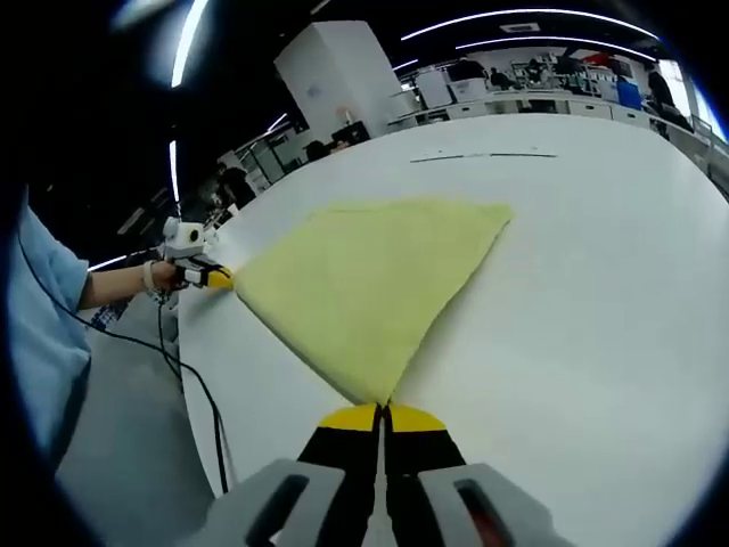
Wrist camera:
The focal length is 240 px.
Input: Between the point at x=329, y=116 and the point at x=265, y=168, how far is it? (in cm) Just the number.
Output: 328.9
Input: Between the point at x=288, y=474 and the point at x=287, y=235, how far is it? (in cm) Just the number.
Output: 39.7
Input: Between the point at x=385, y=105 and the point at x=507, y=331, how far is it? (in cm) Just the number.
Output: 296.9
Input: Between the point at x=288, y=474 and the point at x=287, y=235, which is further from where the shot was taken?
Output: point at x=287, y=235
Input: From this vantage point, how far off is the point at x=507, y=331? (in cm) Just the number.
Output: 12.2
